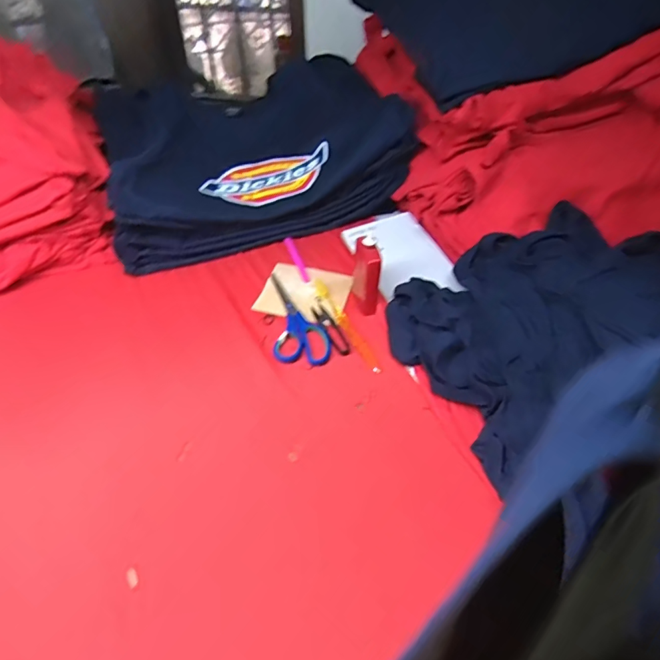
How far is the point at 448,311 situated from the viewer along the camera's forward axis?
59.9 cm

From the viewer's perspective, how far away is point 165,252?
29.07 inches

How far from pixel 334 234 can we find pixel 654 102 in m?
0.550

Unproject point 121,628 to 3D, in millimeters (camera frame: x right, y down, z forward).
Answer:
(-199, 286, 456)

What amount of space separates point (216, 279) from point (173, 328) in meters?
0.111

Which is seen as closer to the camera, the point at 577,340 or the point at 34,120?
the point at 577,340

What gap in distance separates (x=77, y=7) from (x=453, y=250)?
1.185 meters

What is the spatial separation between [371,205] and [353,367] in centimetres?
32.0

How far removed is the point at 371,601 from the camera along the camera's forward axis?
505mm

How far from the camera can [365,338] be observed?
25.35 inches

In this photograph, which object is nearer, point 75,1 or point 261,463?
point 261,463

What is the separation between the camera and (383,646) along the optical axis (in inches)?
19.29

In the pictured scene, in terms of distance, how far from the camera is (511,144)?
721 millimetres

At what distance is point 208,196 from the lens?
2.506ft

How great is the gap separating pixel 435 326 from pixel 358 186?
30.1cm

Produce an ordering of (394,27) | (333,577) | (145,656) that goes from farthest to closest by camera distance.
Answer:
1. (394,27)
2. (333,577)
3. (145,656)

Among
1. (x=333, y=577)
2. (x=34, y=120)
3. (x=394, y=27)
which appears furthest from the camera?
(x=394, y=27)

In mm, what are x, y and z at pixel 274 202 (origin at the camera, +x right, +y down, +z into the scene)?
(-90, -206, 771)

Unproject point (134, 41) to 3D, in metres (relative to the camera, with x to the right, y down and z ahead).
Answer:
(-0.501, -0.741, 1.222)

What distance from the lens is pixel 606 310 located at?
1.739 feet

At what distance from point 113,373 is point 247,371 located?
168mm

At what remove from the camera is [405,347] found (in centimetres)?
61.1
